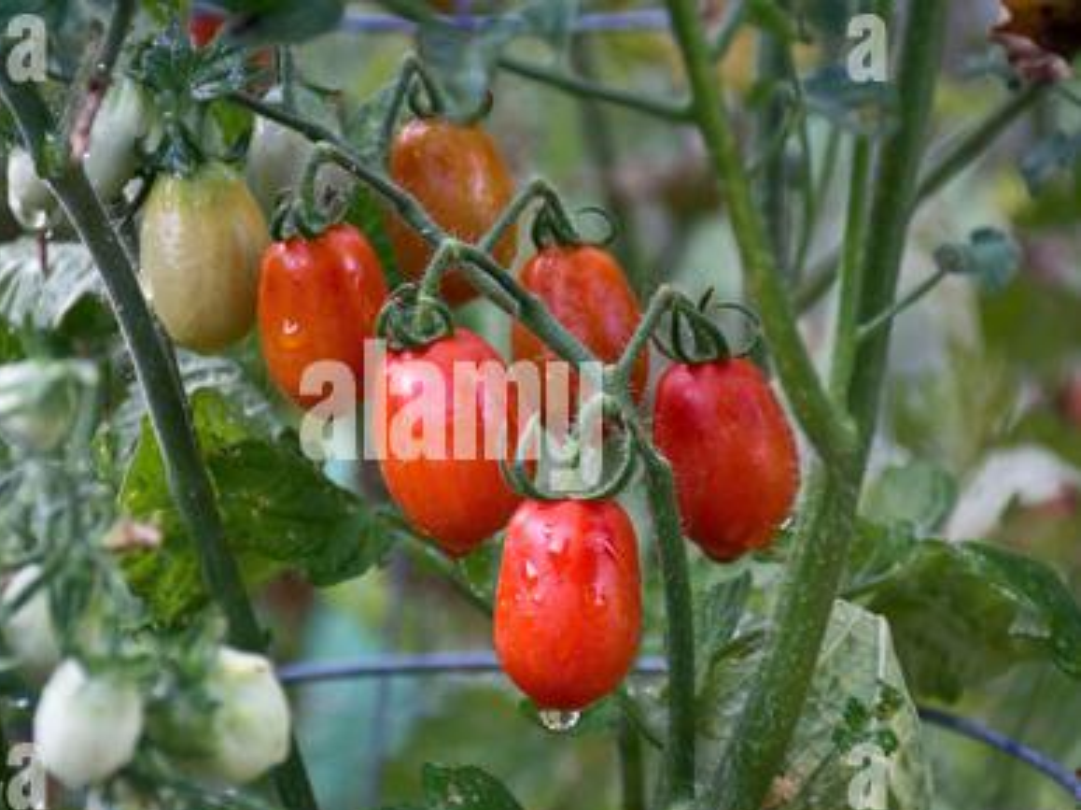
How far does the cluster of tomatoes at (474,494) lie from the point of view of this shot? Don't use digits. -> eighty-two centimetres
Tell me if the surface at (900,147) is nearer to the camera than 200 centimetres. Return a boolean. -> true
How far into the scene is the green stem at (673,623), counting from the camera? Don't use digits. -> eighty-two centimetres
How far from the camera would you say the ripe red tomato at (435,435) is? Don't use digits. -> eighty-one centimetres
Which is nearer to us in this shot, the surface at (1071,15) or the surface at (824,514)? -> the surface at (824,514)
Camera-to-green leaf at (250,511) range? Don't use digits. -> ninety-three centimetres
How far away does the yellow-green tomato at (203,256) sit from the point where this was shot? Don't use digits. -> eighty-five centimetres
